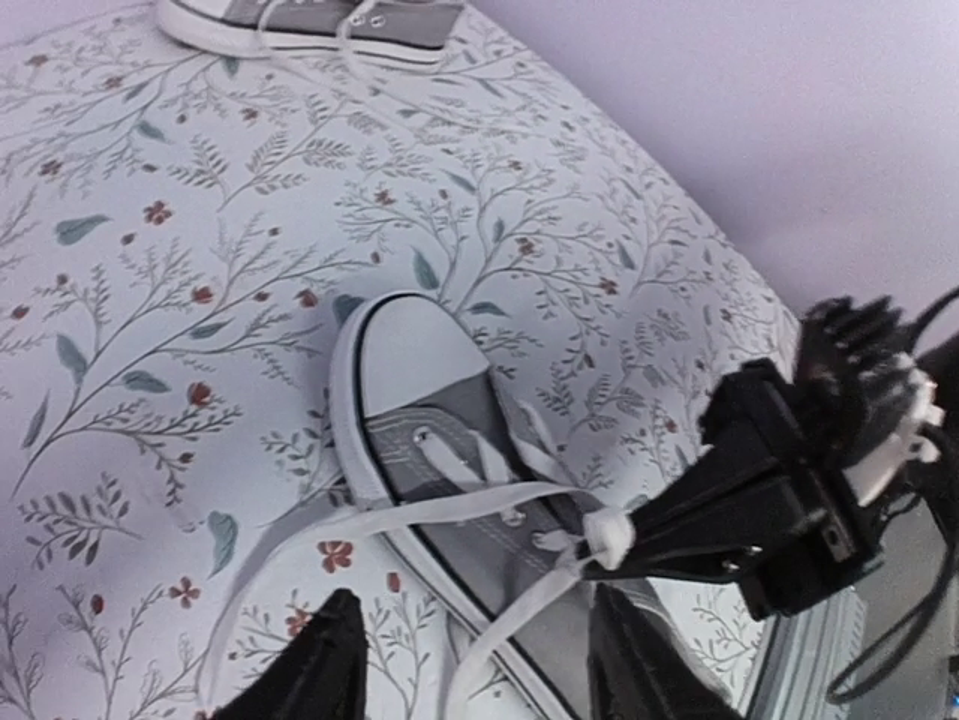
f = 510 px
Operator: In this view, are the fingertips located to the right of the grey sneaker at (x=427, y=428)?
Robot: Yes.
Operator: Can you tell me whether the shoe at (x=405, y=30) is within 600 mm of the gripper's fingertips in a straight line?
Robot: Yes.
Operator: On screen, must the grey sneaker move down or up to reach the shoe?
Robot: Up.
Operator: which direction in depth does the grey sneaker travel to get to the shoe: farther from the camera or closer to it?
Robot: Farther.
